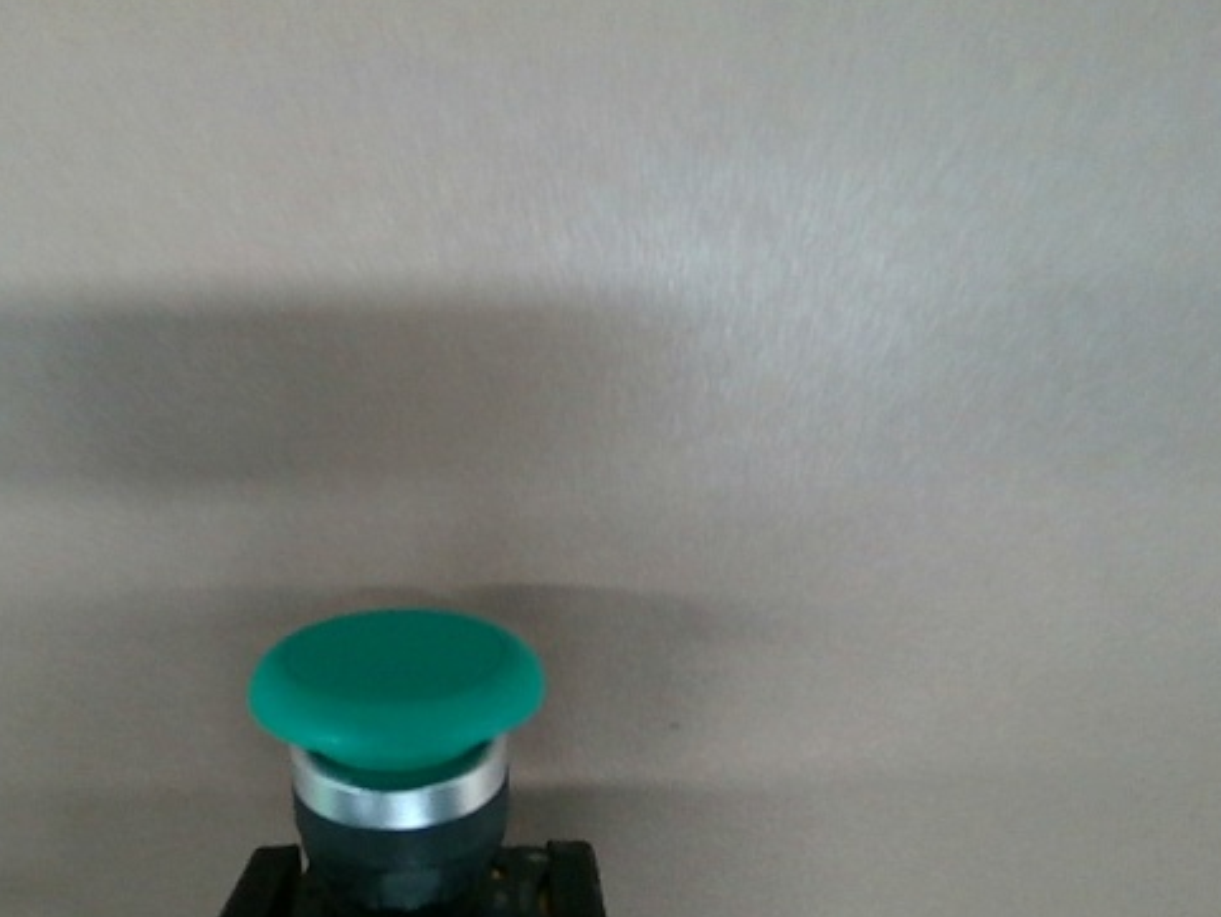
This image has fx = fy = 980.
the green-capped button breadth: 3.7 centimeters
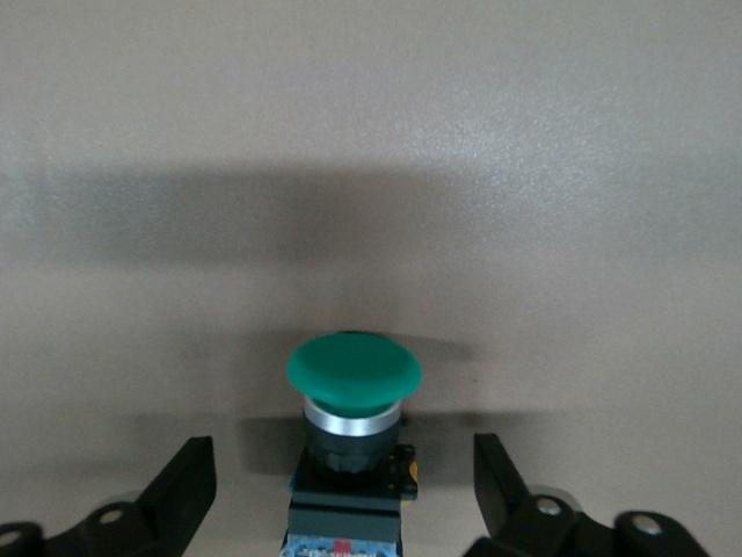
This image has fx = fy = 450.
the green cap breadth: 3.8 centimeters
